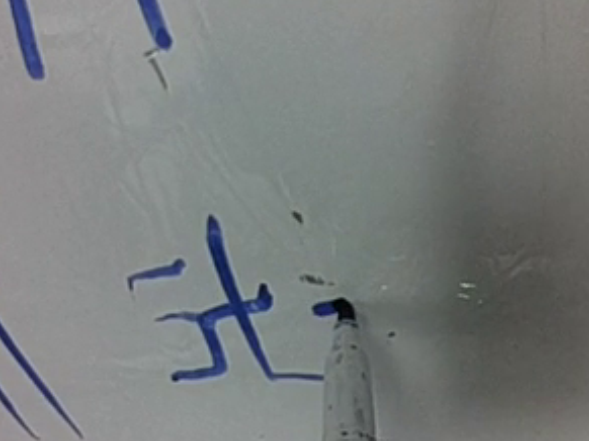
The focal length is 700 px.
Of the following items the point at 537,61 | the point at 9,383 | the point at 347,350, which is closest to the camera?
the point at 537,61

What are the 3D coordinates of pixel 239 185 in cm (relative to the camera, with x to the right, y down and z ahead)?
(-0.9, -0.6, 11.9)

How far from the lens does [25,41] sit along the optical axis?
10.8cm

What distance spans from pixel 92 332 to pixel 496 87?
3.62 inches

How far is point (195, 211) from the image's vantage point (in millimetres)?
122

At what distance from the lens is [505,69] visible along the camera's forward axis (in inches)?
4.12

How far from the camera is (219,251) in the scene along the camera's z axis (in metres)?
0.126

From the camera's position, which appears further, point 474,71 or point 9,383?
point 9,383

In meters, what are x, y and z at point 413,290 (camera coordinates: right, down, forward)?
(0.022, 0.013, 0.127)

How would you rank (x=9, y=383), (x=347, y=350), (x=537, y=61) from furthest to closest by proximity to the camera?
1. (x=9, y=383)
2. (x=347, y=350)
3. (x=537, y=61)

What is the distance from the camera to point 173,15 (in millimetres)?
104

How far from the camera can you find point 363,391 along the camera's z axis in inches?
4.55

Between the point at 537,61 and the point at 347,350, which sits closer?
the point at 537,61

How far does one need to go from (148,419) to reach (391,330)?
6.0cm

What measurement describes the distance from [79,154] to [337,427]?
0.208ft

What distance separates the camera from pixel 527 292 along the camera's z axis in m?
0.125

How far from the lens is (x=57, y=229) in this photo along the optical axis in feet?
0.415

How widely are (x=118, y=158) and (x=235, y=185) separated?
0.021 m

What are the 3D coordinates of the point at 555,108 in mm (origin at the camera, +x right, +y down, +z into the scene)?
(42, -19, 107)

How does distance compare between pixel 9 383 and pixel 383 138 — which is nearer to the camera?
pixel 383 138

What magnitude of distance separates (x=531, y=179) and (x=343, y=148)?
0.032 m

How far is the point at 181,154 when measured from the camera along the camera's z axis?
0.383 ft

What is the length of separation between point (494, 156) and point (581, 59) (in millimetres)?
22
